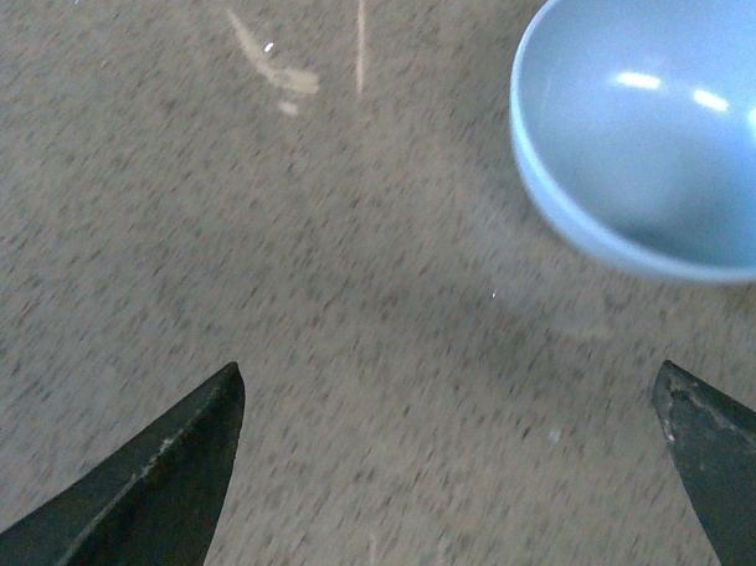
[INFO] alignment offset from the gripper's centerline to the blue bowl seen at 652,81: 11 centimetres right and 3 centimetres up
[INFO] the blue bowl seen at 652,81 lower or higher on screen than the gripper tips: higher
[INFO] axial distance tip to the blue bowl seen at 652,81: 17 centimetres
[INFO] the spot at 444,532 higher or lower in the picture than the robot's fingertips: lower
